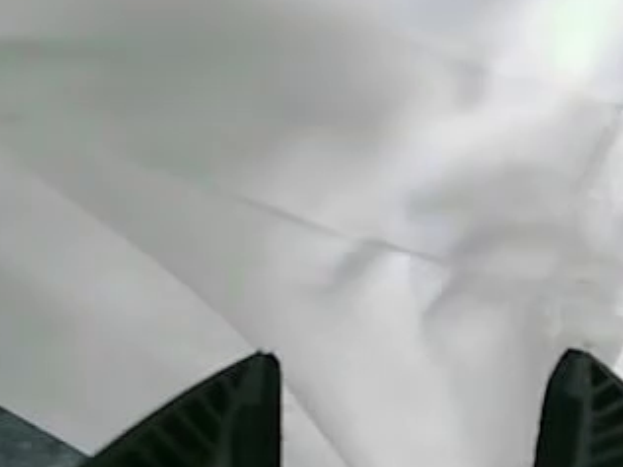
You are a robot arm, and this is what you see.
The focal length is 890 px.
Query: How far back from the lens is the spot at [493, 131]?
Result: about 18.5cm
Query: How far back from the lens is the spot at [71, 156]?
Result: about 20.2cm
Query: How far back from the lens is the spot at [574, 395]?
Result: about 11.4cm
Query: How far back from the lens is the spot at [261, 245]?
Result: about 19.4cm
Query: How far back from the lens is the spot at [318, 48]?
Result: about 19.0cm
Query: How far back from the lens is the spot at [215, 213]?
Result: about 19.6cm
